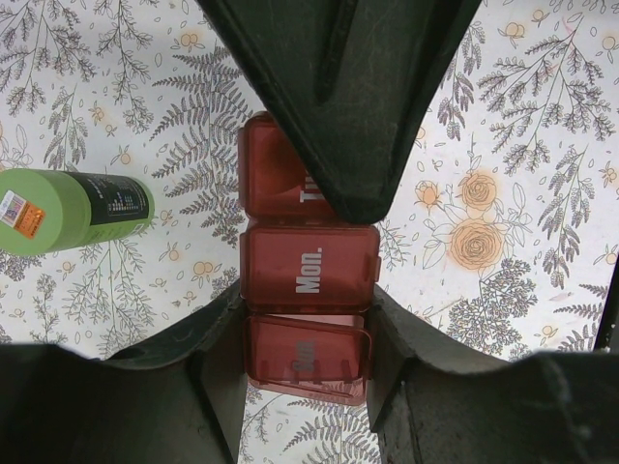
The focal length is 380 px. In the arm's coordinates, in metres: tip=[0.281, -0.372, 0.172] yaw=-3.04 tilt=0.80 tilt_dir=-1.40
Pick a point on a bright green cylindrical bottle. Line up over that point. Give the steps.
Bright green cylindrical bottle: pixel (52, 210)
Spot straight below the gripper: (306, 284)
Error right in the picture ≈ -0.145 m
Error up in the picture ≈ 0.028 m
Picture right, in the arm's axes = (cos(yaw), sin(yaw)) = (cos(-3.04), sin(-3.04)) = (-0.995, -0.101)
Picture up, in the arm's axes = (-sin(yaw), cos(yaw)) = (0.101, -0.995)
Move = error right × picture right + error up × picture up = -0.145 × (-0.995, -0.101) + 0.028 × (0.101, -0.995) = (0.147, -0.013) m
Target = tip + move = (0.281, -0.372) + (0.147, -0.013) = (0.428, -0.385) m
Length of the move = √(0.147² + (-0.013)²) = 0.148 m
Lined up to begin with (within 0.02 m)? 0.148 ≥ 0.02, so no
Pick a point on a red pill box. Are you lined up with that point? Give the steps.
Red pill box: pixel (297, 268)
Spot straight below the gripper: (306, 284)
Error right in the picture ≈ 0.001 m
Error up in the picture ≈ 0.013 m
Picture right, in the arm's axes = (cos(yaw), sin(yaw)) = (cos(-3.04), sin(-3.04)) = (-0.995, -0.101)
Picture up, in the arm's axes = (-sin(yaw), cos(yaw)) = (0.101, -0.995)
Move = error right × picture right + error up × picture up = 0.001 × (-0.995, -0.101) + 0.013 × (0.101, -0.995) = (0.000, -0.013) m
Target = tip + move = (0.281, -0.372) + (0.000, -0.013) = (0.281, -0.385) m
Length of the move = √(0.000² + (-0.013)²) = 0.013 m
Lined up (within 0.02 m)? 0.013 < 0.02, so yes
